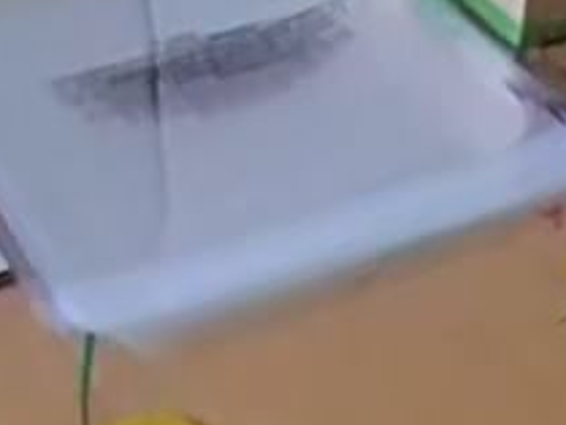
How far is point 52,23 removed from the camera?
67.0cm

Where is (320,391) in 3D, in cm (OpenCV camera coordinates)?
(1.2, 5.5, 49.9)

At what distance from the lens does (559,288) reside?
1.754ft

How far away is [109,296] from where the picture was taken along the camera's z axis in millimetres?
536

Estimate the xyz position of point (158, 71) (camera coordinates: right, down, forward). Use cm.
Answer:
(-4.8, -5.4, 63.8)

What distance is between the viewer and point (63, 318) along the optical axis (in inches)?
20.77

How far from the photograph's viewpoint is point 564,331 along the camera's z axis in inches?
20.43

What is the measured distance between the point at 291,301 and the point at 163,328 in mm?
42

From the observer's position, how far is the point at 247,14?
682 mm

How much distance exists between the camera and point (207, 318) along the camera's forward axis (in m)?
0.527

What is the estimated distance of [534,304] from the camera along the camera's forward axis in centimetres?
52.9

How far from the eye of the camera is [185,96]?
63.1 cm

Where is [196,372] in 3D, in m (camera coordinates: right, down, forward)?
(-0.027, 0.050, 0.507)

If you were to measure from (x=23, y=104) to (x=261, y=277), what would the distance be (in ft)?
0.420
